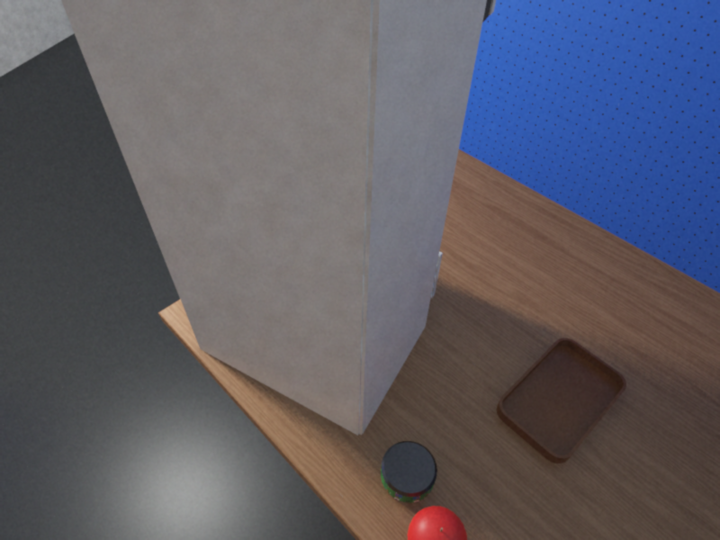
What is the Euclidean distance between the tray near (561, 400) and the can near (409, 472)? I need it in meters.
0.309m.
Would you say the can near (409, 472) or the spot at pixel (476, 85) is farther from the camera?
The spot at pixel (476, 85).
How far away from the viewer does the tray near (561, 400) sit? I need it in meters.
0.898m.
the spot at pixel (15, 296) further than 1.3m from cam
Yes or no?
Yes.
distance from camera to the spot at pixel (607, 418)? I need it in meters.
0.879m.
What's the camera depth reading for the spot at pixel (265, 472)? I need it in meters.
1.729m.
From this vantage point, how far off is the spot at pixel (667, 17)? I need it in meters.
0.876m.
